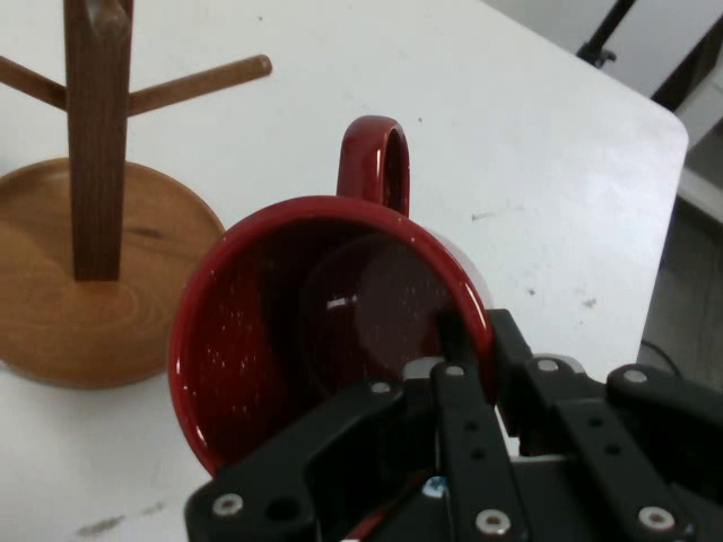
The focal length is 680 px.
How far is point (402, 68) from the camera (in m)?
0.592
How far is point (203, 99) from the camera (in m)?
0.494
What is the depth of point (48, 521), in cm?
31.5
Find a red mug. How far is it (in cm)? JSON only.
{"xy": [318, 296], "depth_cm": 25.1}
